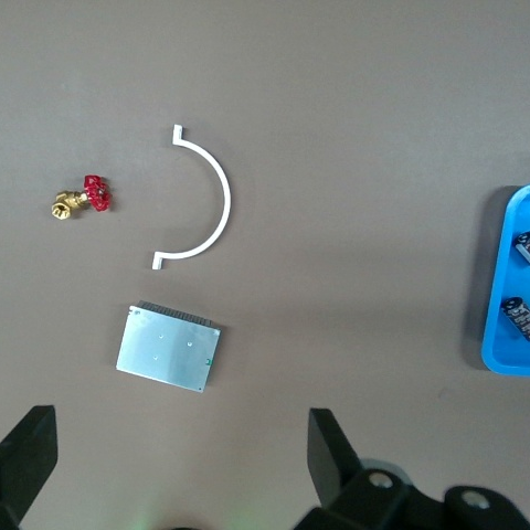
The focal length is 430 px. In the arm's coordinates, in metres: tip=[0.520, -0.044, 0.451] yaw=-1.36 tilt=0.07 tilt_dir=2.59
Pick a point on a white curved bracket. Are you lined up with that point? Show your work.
White curved bracket: at (159, 256)
Going straight down, the gripper lands at: (217, 268)
Offset right in the image: about -0.079 m
Offset up in the image: about 0.021 m
Image right, in the arm's axes = (cos(yaw), sin(yaw)) = (cos(-1.36), sin(-1.36)) = (0.209, -0.978)
Image up, in the arm's axes = (-sin(yaw), cos(yaw)) = (0.978, 0.209)
Move = offset right * image right + offset up * image up = -0.079 * (0.209, -0.978) + 0.021 * (0.978, 0.209) = (0.004, 0.082) m
Target = tip + move = (0.520, -0.044) + (0.004, 0.082) = (0.524, 0.038) m
Length of the move = sqrt(0.004^2 + 0.082^2) = 0.082 m
Lined up (within 0.02 m)? 0.082 >= 0.02, so no
